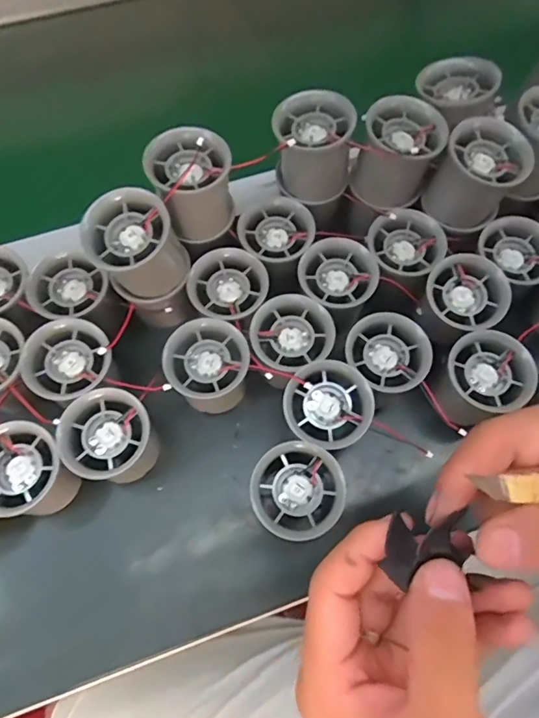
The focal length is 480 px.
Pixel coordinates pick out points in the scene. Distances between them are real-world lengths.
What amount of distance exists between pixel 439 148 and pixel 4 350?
0.325 metres

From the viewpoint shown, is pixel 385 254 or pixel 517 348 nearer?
pixel 517 348

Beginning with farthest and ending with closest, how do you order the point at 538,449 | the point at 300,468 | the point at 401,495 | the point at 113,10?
the point at 113,10
the point at 401,495
the point at 300,468
the point at 538,449

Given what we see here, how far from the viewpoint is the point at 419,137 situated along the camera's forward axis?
1.100 ft

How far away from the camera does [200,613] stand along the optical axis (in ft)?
1.051

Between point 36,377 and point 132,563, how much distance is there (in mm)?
142

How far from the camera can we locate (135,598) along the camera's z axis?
1.061 feet

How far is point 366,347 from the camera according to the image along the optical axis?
13.02 inches

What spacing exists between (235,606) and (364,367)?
182mm

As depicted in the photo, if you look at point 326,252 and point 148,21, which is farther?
point 148,21

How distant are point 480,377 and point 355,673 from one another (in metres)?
0.213

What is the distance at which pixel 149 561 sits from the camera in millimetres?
331

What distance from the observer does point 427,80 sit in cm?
34.7

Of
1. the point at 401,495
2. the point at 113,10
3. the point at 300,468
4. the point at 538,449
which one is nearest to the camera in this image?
the point at 538,449

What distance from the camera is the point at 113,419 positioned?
1.029 feet

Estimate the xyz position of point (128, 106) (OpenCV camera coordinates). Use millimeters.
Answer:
(-259, -466, 885)

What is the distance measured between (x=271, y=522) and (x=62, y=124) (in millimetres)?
877

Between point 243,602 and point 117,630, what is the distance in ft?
0.275

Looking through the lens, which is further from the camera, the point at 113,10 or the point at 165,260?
the point at 113,10

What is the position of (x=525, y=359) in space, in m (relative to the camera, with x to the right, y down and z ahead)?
(0.170, 0.001, 0.319)

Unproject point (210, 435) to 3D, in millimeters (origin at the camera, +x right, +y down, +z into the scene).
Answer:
(-44, 57, 354)

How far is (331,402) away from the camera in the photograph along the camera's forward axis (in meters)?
0.317

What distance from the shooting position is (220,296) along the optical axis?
34.5 cm
